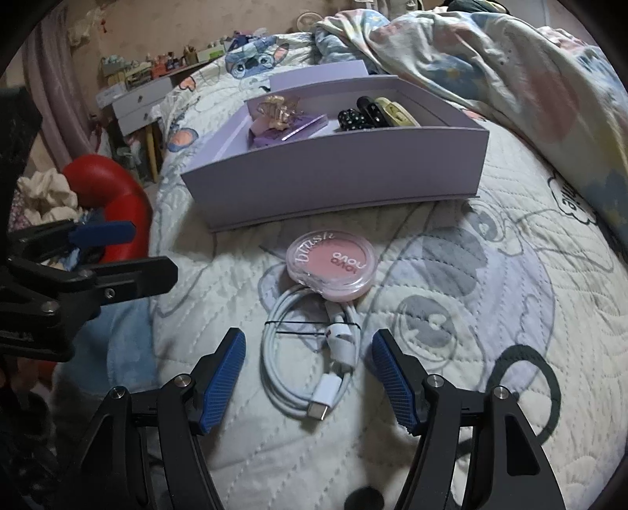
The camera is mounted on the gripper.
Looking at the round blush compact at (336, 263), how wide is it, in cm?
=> About 5.5 cm.
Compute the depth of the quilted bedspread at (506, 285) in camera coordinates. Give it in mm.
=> Roughly 122 mm from the viewpoint.
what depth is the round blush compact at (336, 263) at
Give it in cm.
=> Around 14.0 cm.
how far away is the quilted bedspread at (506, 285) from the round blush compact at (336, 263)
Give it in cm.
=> Close to 11.9 cm.
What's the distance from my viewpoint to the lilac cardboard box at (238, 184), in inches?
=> The lilac cardboard box at (238, 184) sits about 6.1 in away.
